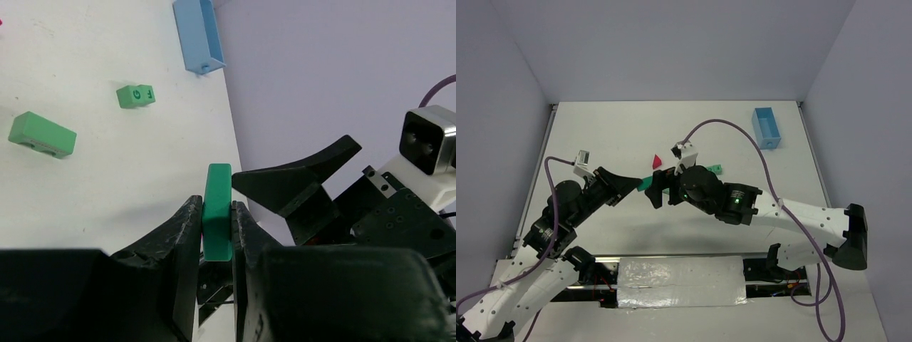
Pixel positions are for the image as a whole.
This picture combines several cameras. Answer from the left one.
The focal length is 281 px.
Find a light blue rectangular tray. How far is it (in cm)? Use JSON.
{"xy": [198, 34], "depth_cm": 64.1}
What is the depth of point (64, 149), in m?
0.333
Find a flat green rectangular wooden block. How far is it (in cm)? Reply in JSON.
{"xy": [217, 209], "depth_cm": 14.7}
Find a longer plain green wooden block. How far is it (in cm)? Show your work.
Pixel: (43, 135)
Edges: (37, 151), (49, 119)
Span in pixels = √((49 - 37)² + (151 - 119)²) = 34 px
Real span ≈ 4.1 cm
Depth = focal length · real span / span in pixels = 281 · 4.1 / 34 = 33.9 cm
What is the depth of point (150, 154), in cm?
51.2
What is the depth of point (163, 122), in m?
0.557
